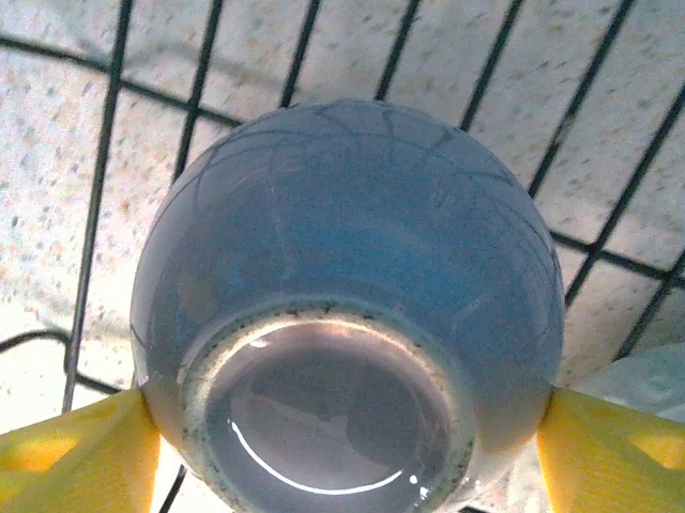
does the gripper's pointing line pass within 5 cm of the black dish rack @ <610, 257>
Answer yes or no.
Answer: No
Is the black dish rack @ <610, 257> beyond where the jaws end up after a 3 cm advance along their pointing direction? Answer yes or no.
Answer: Yes
